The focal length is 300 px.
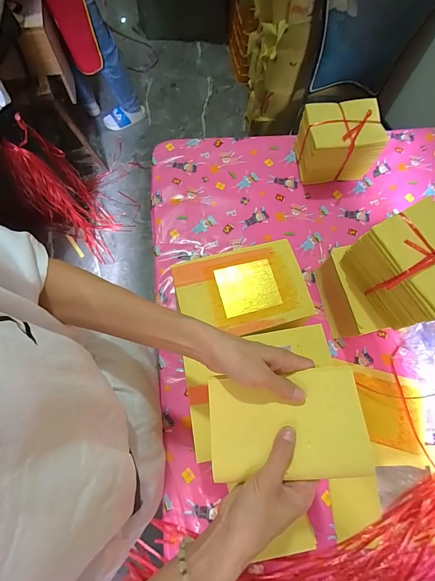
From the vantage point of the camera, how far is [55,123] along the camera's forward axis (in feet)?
5.838

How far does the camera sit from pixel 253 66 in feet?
5.186

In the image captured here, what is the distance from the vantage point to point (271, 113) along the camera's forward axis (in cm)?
149.5

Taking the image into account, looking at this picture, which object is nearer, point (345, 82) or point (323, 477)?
point (323, 477)

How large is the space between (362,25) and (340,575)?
1501 millimetres

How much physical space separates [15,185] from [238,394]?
56.37 inches

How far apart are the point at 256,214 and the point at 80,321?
0.501m

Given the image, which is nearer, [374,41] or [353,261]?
[353,261]

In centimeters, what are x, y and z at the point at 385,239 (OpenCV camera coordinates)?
(25.2, -7.7, 45.3)

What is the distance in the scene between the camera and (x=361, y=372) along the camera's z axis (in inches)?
24.54

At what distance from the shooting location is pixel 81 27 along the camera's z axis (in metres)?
1.222

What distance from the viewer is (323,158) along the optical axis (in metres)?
0.662

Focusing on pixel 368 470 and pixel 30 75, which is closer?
pixel 368 470

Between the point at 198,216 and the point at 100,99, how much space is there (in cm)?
145.3

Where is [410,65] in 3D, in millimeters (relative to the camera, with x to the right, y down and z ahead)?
(737, -861, 1153)

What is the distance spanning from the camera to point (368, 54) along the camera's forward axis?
3.705 feet

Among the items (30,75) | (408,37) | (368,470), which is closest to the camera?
(368,470)

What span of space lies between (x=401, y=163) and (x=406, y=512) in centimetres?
78.1

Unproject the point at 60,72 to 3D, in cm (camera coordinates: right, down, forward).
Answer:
(-62.8, -86.9, 120.2)

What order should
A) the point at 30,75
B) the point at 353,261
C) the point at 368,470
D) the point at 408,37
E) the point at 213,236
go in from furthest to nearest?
the point at 30,75, the point at 408,37, the point at 213,236, the point at 353,261, the point at 368,470

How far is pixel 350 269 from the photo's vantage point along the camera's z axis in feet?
1.830

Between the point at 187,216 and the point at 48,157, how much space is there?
80.2cm

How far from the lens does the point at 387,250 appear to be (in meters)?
0.449
